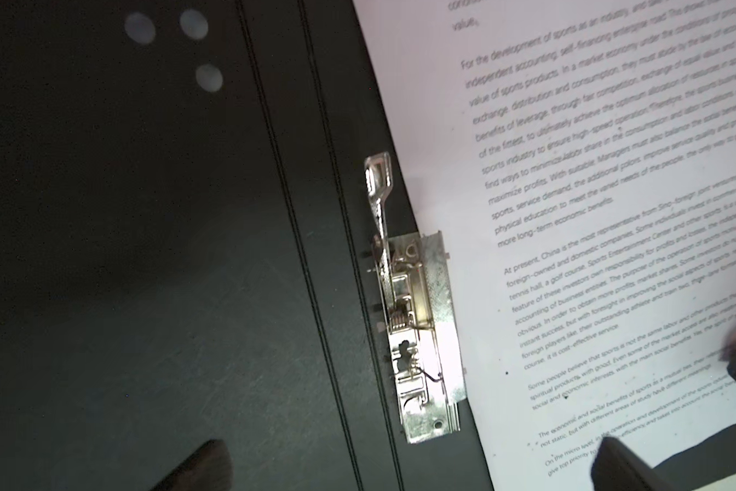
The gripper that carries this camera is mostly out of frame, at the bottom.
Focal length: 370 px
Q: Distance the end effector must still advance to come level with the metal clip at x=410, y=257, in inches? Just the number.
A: 2.9
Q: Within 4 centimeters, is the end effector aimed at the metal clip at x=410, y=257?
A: Yes.
